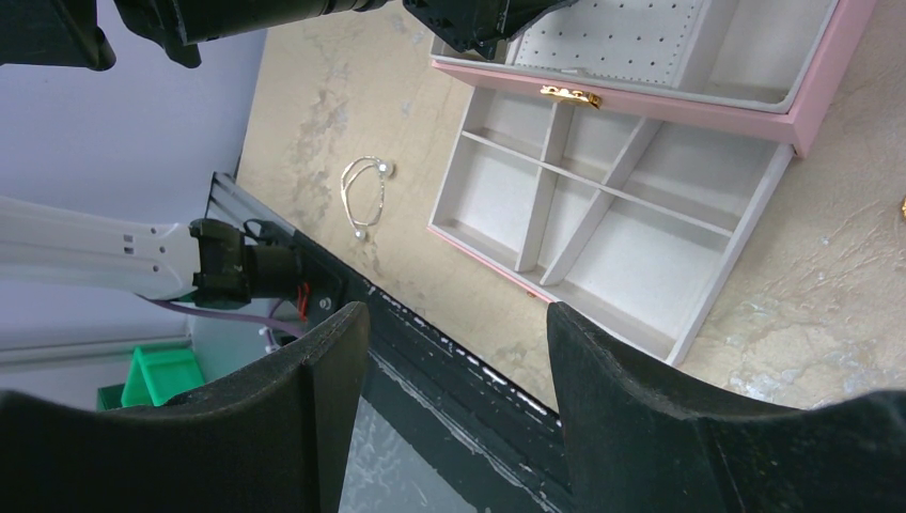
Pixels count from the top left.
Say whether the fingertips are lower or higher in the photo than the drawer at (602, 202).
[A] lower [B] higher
A
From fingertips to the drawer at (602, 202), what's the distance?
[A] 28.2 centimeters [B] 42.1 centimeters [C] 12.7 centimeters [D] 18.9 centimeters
D
